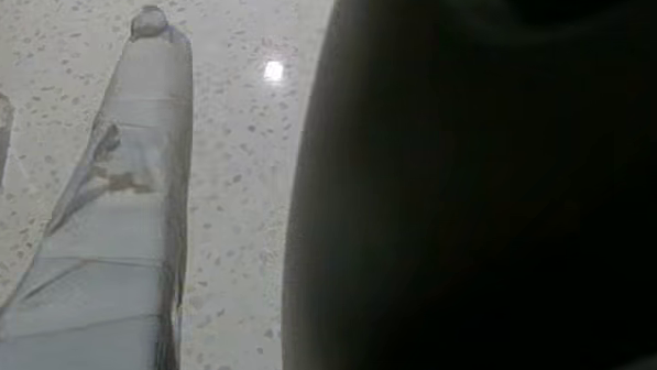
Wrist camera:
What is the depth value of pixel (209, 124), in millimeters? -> Looks like 265 mm.
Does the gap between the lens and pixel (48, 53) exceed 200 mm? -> Yes
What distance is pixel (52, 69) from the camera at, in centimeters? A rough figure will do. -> Close to 28 cm.
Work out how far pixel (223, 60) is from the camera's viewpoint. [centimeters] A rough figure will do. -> Depth: 28 cm.
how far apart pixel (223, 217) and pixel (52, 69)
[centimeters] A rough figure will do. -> Estimated: 10 cm.
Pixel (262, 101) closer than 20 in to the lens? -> Yes
